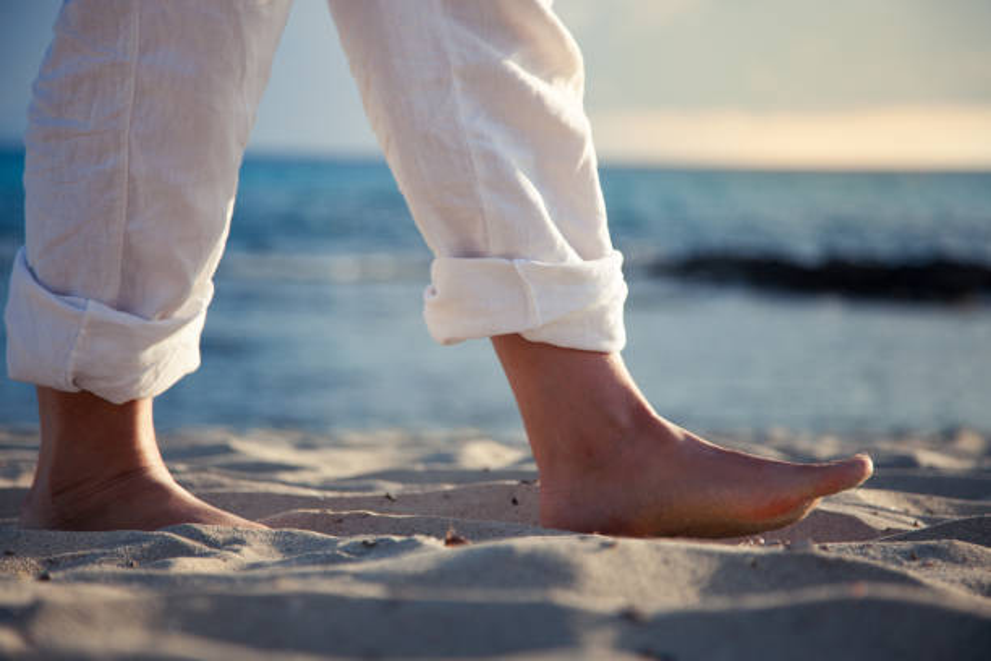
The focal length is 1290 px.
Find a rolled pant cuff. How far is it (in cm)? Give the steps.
Pixel: (528, 300)
Edges: (425, 297), (622, 305)
Size in pixels = sqrt((622 - 425)^2 + (305 - 297)^2) = 197 px
True size ≈ 14.8 cm
Depth = focal length * true size / size in pixels = 1290 * 14.8 / 197 = 96.9 cm
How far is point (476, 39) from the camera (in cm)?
96.2
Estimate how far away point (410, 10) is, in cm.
95.4
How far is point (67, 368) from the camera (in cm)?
99.8
